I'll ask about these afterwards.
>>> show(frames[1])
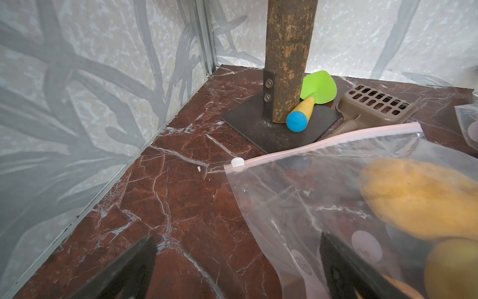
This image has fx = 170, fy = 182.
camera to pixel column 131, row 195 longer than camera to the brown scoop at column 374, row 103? no
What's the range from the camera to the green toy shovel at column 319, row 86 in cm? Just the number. 31
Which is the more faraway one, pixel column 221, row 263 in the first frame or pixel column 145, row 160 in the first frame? pixel column 145, row 160 in the first frame
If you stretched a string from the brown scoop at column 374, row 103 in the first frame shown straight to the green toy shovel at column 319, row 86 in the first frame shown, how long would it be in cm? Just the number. 10
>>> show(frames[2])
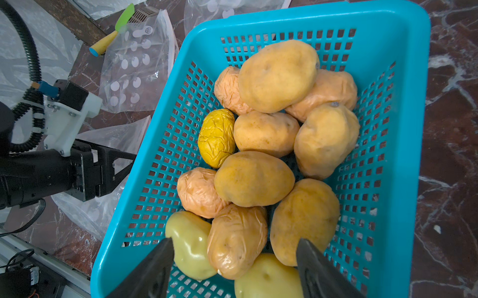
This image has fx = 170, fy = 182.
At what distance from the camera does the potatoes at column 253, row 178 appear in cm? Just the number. 17
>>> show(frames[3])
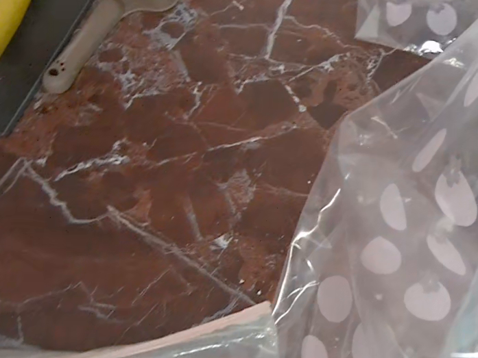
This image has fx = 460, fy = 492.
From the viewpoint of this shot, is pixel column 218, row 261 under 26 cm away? no
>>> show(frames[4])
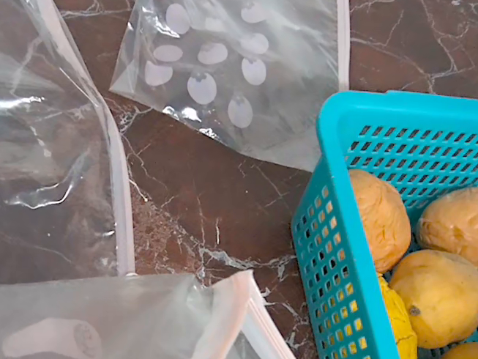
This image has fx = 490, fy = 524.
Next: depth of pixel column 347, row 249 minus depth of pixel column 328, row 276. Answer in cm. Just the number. -5
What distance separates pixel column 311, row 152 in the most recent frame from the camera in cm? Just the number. 45
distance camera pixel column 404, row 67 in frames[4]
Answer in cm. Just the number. 58
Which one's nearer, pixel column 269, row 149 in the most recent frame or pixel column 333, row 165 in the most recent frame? pixel column 333, row 165 in the most recent frame
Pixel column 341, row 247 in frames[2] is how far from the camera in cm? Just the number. 17
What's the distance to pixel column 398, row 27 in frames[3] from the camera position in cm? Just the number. 38
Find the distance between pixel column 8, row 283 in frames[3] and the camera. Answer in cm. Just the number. 39
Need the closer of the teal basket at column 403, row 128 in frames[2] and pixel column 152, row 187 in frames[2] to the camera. teal basket at column 403, row 128 in frames[2]
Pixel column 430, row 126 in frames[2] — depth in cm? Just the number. 20
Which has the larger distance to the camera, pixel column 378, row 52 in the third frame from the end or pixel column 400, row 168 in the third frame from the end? pixel column 378, row 52 in the third frame from the end
